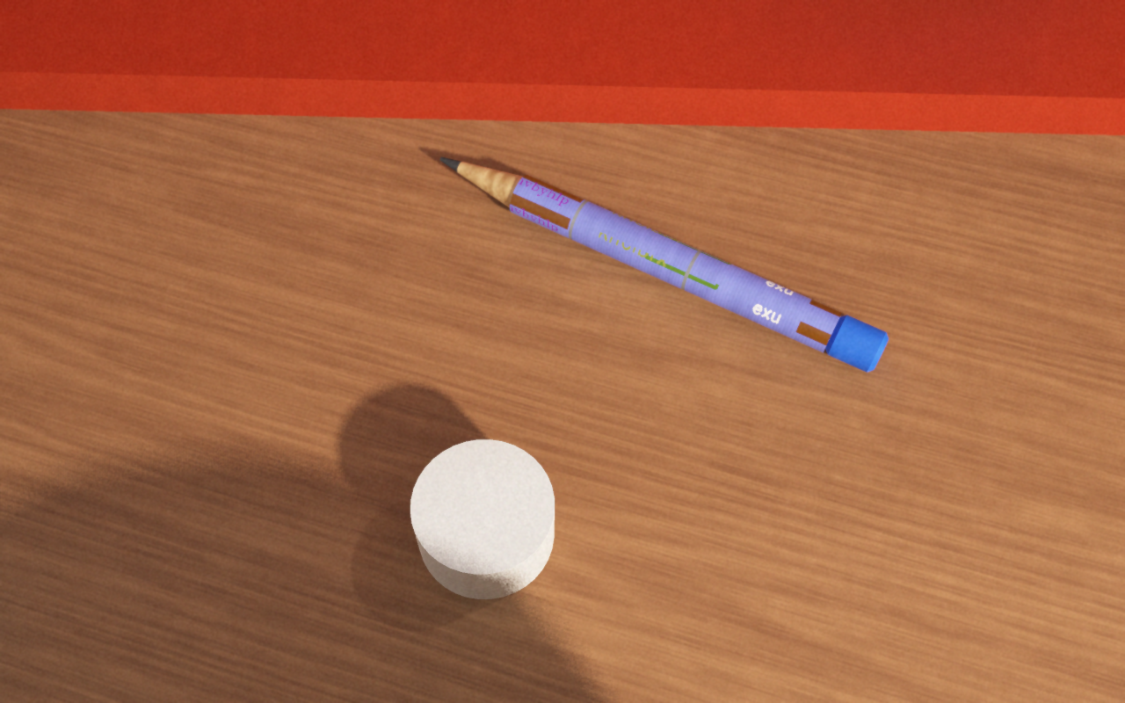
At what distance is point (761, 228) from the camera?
0.232m

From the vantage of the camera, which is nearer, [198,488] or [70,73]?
[198,488]

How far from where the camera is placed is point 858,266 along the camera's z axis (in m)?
0.227

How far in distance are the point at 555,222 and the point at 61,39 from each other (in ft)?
0.396

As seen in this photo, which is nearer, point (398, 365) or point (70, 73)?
point (398, 365)

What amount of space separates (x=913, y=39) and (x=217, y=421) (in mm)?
174

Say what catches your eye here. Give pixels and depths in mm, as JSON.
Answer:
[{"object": "cap", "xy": [483, 518], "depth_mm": 183}]

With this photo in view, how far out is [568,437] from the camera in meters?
0.206

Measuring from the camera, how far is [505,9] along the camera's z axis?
0.814ft

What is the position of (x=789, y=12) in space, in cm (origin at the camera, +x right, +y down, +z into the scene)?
(5.3, -7.9, 24.9)

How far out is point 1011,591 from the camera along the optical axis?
192mm

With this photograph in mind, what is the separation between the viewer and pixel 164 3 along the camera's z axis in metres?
0.247

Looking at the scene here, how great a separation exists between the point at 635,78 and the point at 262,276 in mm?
92

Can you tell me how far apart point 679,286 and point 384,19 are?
94 mm

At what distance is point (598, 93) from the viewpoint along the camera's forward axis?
0.238 metres

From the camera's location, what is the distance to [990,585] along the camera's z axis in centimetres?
19.2

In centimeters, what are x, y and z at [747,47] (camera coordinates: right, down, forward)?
(4.2, -6.9, 24.3)
